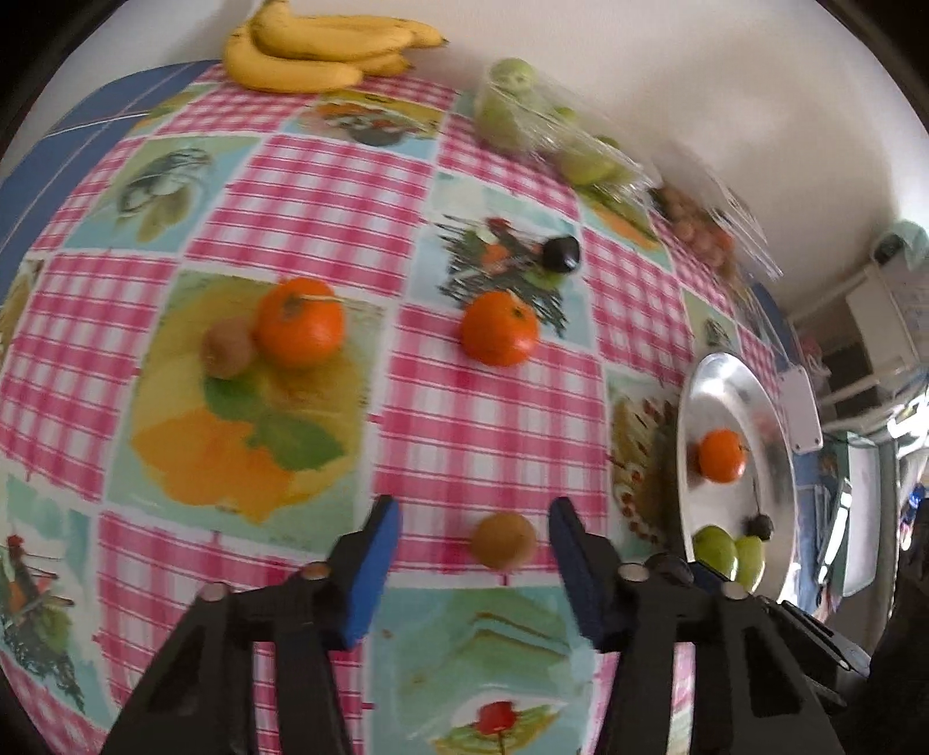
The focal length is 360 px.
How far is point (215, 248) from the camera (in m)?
0.137
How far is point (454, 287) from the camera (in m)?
0.186
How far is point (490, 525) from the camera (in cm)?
13.4
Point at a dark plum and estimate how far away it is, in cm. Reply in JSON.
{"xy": [561, 254], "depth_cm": 20.6}
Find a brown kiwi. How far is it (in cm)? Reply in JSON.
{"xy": [501, 540], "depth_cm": 13.2}
